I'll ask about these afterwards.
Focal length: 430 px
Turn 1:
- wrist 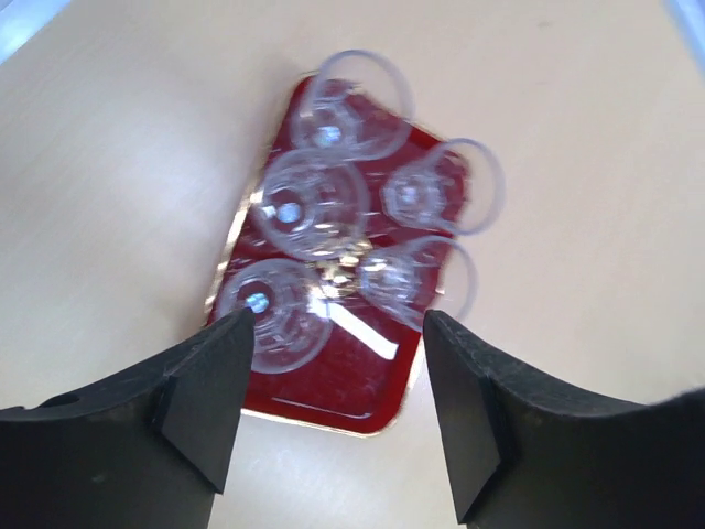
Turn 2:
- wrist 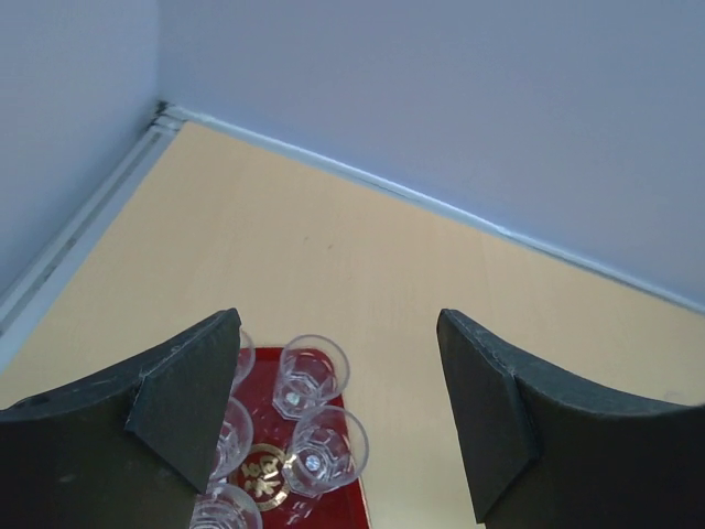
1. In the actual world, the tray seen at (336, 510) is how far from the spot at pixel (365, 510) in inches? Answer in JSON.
{"value_in": 1.0}
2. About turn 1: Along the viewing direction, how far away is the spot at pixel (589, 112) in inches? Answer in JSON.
{"value_in": 17.0}
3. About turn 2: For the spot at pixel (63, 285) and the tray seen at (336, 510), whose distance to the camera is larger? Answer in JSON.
{"value": "spot at pixel (63, 285)"}
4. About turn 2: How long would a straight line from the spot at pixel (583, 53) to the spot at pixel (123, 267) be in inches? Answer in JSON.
{"value_in": 24.3}
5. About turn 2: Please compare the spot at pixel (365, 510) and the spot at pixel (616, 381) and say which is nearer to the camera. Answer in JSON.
{"value": "spot at pixel (365, 510)"}
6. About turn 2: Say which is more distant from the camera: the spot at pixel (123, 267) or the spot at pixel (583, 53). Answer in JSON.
{"value": "spot at pixel (583, 53)"}
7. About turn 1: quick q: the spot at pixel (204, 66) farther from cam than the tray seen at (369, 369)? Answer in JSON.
{"value": false}
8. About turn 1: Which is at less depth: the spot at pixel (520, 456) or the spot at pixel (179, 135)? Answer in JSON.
{"value": "spot at pixel (520, 456)"}
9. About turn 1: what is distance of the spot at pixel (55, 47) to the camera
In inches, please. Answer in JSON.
{"value_in": 9.9}
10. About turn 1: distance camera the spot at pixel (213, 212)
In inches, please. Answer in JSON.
{"value_in": 11.4}
